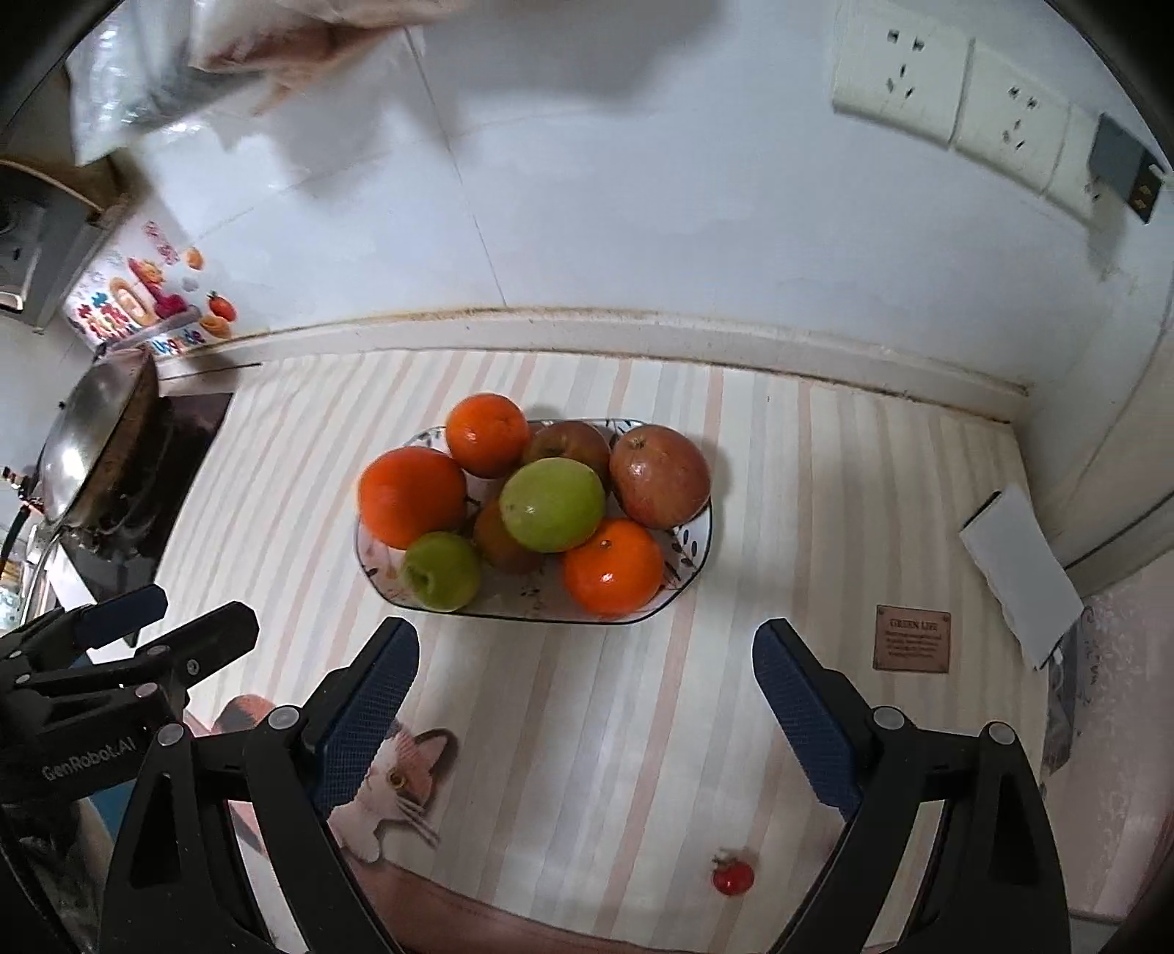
Query: Is the green fruit at <552, 505> under 3 cm across? (yes/no)
Result: No.
Query: The green fruit at <552, 505> needs to end up where the patterned plate at <536, 597> is; how far left/right, up/down and forward/back should it go by the camera's axes?
Result: Left by 1.6 cm, then down by 6.5 cm, then forward by 6.5 cm.
